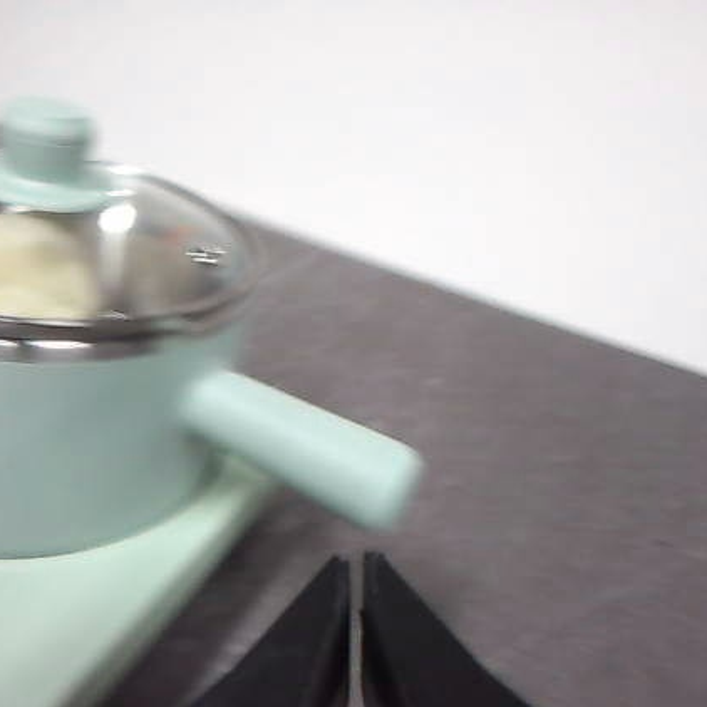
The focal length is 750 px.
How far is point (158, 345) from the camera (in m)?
0.241
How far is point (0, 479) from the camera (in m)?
0.243
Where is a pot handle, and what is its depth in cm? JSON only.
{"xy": [356, 469], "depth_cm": 24.0}
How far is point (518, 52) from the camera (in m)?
0.628
